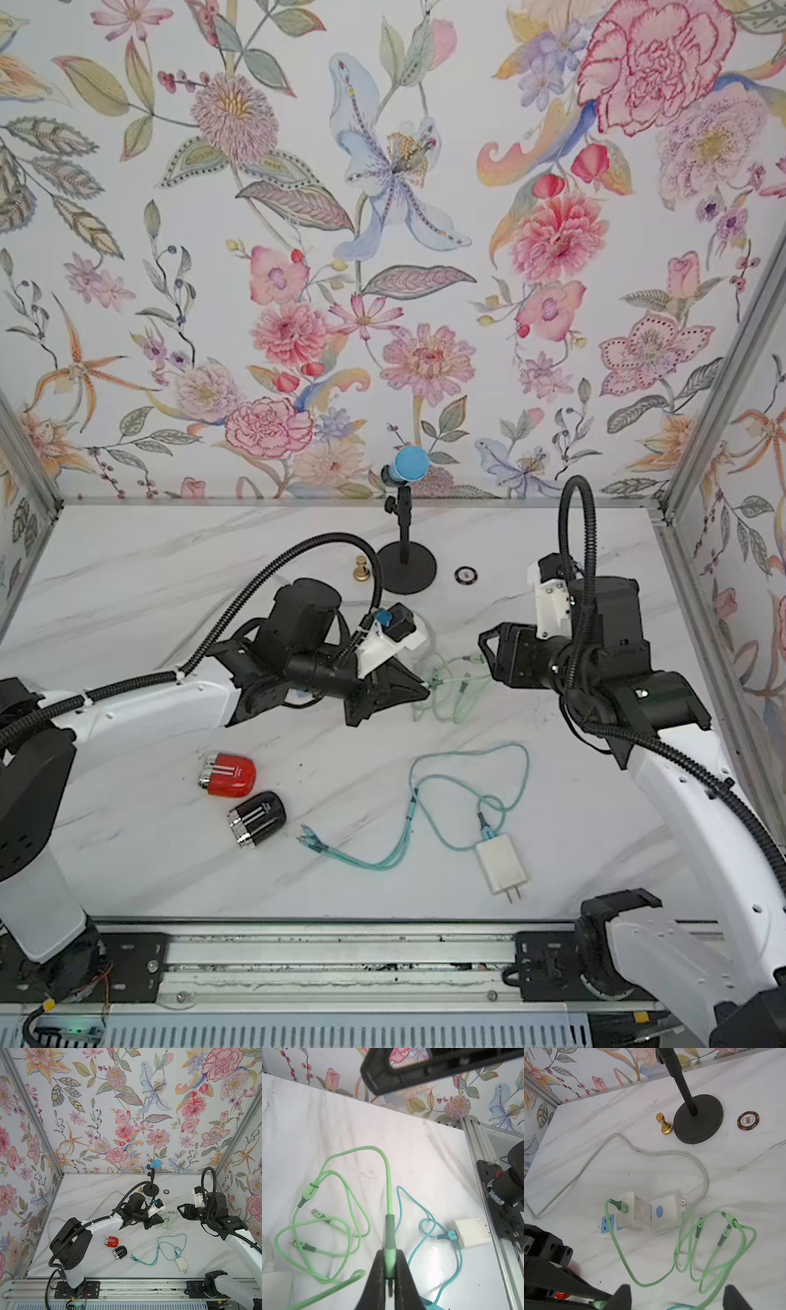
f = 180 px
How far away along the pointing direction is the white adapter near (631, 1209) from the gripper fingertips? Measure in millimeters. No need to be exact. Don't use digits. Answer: One hundred eighty-seven millimetres.
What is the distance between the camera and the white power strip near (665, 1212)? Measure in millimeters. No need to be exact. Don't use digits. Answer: Three hundred twenty-four millimetres.
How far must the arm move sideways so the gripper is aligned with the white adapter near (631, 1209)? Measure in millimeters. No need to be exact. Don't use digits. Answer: Left by seventy-five millimetres.
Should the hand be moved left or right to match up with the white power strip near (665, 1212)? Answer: Left.
